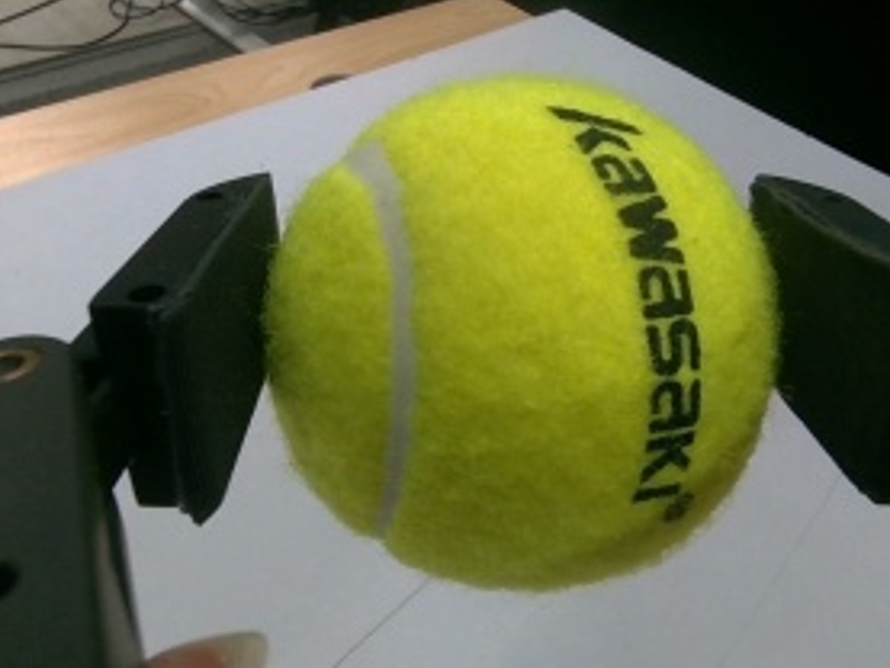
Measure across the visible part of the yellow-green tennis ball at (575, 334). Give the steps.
True size ≈ 6.5 cm
Endpoints: (271, 334), (775, 334)
Size in the image = 775 − 271 = 504 px
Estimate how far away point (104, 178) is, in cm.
38.8
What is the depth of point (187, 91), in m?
0.502
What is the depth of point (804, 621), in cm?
26.3
